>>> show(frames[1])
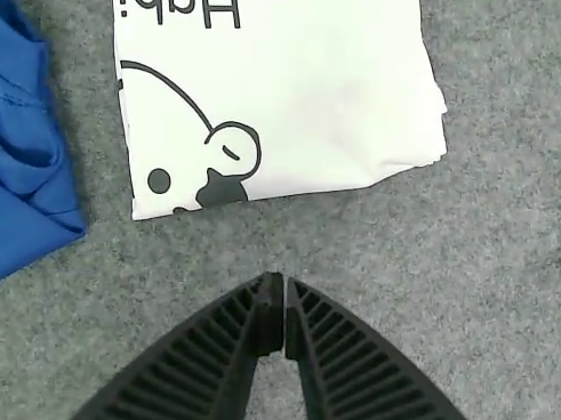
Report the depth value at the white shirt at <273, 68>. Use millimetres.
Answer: 241mm.
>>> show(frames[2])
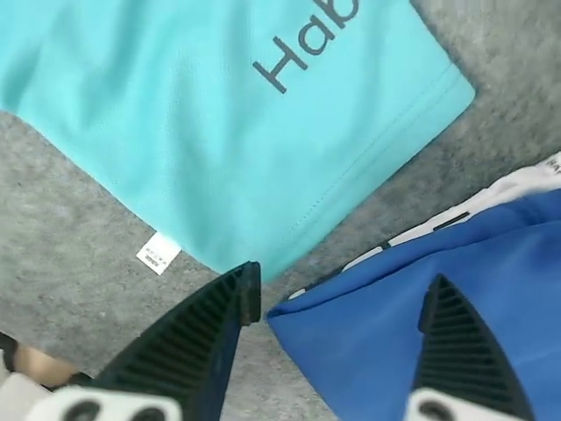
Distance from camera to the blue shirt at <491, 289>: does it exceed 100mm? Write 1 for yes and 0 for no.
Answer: 1
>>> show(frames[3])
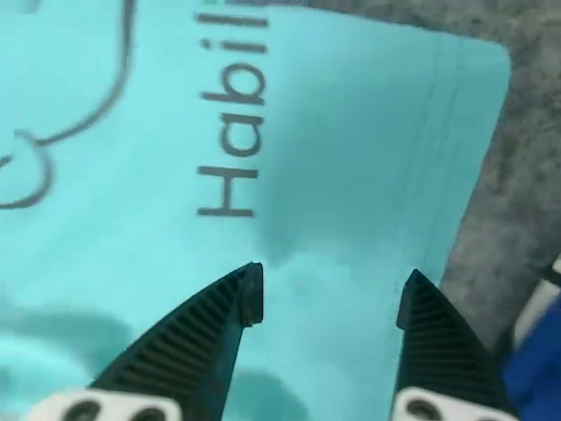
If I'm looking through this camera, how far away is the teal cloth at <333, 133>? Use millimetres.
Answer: 120mm.
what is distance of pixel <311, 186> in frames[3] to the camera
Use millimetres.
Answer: 125mm.
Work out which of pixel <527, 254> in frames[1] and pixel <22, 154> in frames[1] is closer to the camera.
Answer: Pixel <22, 154> in frames[1].
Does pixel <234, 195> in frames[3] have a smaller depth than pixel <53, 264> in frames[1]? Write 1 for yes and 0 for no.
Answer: 1
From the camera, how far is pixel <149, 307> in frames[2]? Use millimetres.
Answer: 223mm.
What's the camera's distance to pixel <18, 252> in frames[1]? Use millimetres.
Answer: 224mm.
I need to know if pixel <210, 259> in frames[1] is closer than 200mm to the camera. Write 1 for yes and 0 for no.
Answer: 0
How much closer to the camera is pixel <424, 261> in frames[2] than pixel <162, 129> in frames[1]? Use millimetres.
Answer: 46mm.
